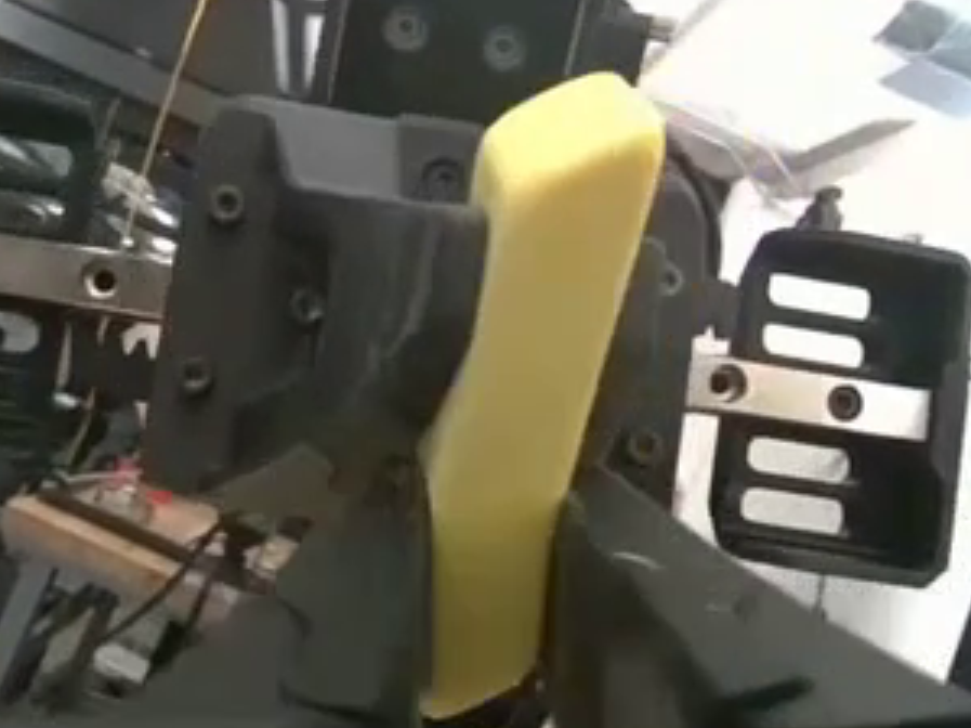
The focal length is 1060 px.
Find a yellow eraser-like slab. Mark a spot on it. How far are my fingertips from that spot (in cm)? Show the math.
Where the fingertips would meet: pixel (484, 489), depth ≈ 11.0 cm
Yellow eraser-like slab: pixel (569, 151), depth ≈ 8.5 cm
Ahead = object depth - fingertip depth = 8.5 - 11.0 = -2.5 cm
Right of the fingertips ≈ 0.5 cm
Down from the fingertips ≈ -3.2 cm
Distance = sqrt(ahead^2 + right^2 + down^2) = sqrt((-2.5)^2 + 0.5^2 + (-3.2)^2) = 4.1 cm
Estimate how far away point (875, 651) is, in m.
0.06
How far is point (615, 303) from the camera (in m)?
0.09
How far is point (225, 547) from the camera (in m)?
2.04
